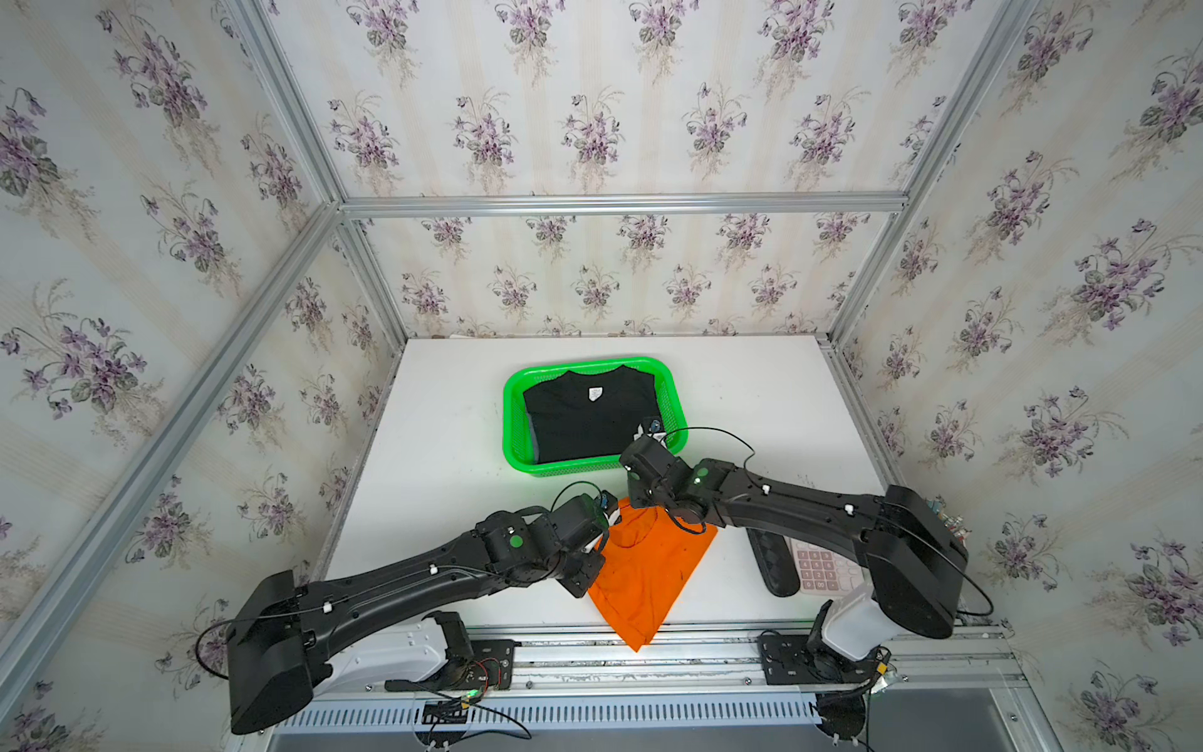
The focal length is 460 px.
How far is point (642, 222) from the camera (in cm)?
103.7
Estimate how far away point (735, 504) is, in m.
0.562
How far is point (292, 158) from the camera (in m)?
0.842
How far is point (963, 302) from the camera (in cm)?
86.0
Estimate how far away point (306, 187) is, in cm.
89.0
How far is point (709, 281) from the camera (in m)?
1.161
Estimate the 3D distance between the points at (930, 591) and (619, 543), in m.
0.506
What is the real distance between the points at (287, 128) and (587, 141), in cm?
54.1
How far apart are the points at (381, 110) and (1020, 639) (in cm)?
143.9
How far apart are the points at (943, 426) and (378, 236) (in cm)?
127.9
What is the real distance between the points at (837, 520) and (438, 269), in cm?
100.5
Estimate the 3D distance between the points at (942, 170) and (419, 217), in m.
1.082
